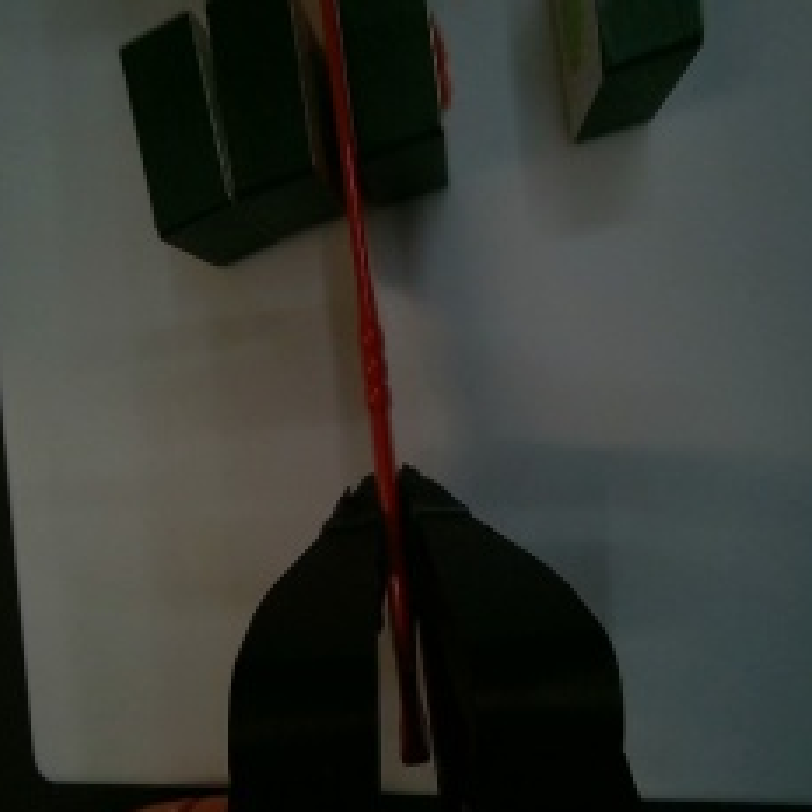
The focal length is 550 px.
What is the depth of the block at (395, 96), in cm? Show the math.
Actual size ≈ 1.9 cm
Edge pixels: (351, 102), (437, 91)
Size in the image = √((437 - 351)² + (102 - 91)²) = 87 px
Depth = focal length · actual size / size in the image = 550 · 1.9 / 87 = 12.0 cm
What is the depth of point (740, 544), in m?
0.153
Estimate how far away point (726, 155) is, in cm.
14.7
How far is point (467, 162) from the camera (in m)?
0.158
